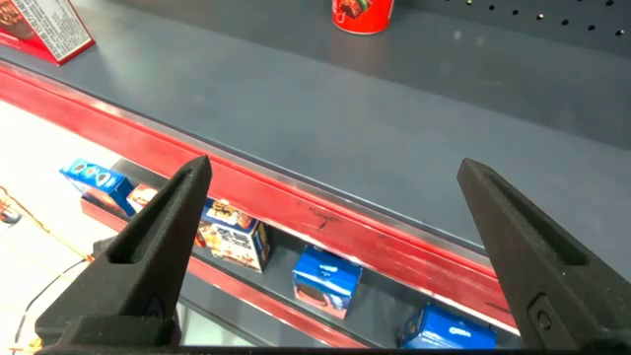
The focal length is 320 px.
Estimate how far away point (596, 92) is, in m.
0.365
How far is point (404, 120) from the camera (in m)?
0.320
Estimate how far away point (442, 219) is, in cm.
26.0
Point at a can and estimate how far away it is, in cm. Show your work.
Position in the image: (360, 16)
Opposite edges: (332, 17), (389, 17)
Span in the image = 389 - 332 = 57 px
True span ≈ 7.1 cm
Distance = focal length · true span / span in the image = 320 · 7.1 / 57 = 39.9 cm
